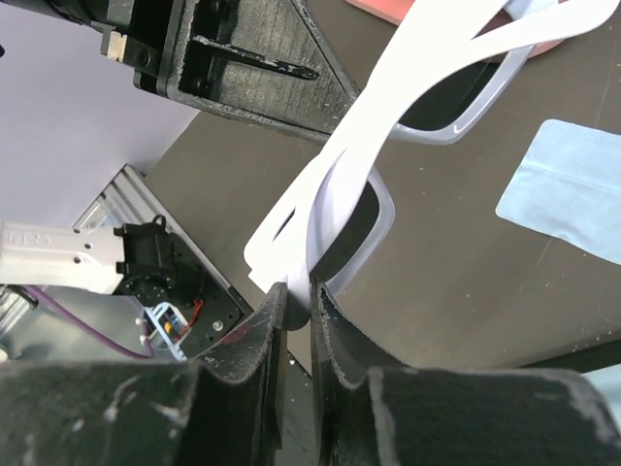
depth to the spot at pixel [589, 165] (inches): 16.2
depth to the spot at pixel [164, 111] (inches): 28.0
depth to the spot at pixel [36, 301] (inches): 27.1
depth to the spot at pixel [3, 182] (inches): 23.6
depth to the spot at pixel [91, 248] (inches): 16.1
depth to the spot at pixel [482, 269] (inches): 16.6
